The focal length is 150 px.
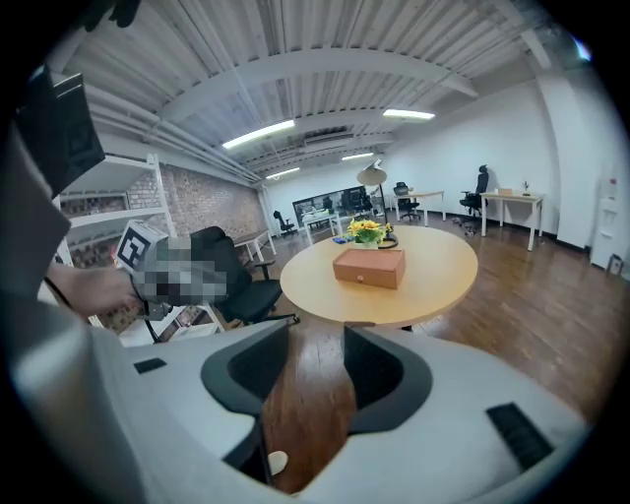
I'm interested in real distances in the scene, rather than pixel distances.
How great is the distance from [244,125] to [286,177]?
290.2cm

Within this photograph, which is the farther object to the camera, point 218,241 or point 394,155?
point 394,155

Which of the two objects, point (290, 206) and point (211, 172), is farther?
point (290, 206)

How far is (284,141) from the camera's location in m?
3.28

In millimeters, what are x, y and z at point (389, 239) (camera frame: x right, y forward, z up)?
(413, 787, 44)

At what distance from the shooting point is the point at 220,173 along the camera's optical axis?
2968 mm

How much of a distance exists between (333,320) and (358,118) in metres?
3.67

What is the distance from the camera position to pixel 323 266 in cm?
69.7

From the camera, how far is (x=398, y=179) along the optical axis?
4483mm

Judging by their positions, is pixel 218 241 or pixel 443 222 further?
pixel 443 222

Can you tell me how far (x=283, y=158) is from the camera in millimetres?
4125

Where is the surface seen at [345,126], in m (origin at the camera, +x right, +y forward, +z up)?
(0.742, 3.175, 3.147)

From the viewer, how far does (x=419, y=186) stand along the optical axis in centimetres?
364.7

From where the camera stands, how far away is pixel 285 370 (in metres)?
0.85

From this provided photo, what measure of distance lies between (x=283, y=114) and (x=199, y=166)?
188.3cm

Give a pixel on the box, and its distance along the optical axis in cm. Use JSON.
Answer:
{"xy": [369, 267], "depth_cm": 45.0}

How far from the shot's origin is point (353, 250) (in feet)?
1.99

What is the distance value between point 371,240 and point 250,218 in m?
4.47
